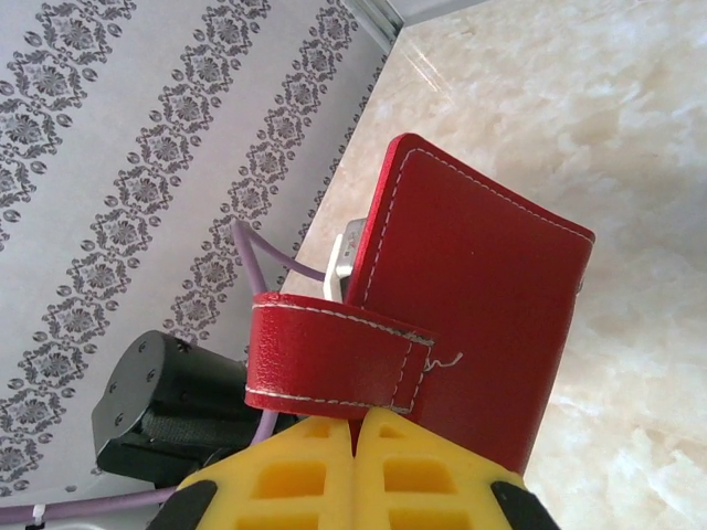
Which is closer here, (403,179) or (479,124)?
(403,179)

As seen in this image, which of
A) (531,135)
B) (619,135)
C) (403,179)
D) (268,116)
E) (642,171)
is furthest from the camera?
(268,116)

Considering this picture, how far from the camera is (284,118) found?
0.65 meters

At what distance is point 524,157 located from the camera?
0.42 meters

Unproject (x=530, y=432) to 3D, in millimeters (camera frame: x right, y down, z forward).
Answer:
(55, 51, 134)

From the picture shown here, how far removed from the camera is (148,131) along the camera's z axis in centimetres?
54.0

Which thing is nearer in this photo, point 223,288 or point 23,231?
point 23,231

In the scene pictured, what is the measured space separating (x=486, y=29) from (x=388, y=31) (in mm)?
228

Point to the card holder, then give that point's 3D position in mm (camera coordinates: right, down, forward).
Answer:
(475,298), at (31, 7, 112)

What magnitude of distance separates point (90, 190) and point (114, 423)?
1.288 ft

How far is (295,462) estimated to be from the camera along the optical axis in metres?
0.07

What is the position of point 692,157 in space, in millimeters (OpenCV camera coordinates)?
(249, -83, 316)

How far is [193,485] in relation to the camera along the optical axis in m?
0.06

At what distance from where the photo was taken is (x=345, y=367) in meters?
0.09

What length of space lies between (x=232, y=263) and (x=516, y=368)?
0.57 metres

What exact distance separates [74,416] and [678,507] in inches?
24.35

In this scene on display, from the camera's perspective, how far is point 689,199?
0.31 m

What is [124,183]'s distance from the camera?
53.3cm
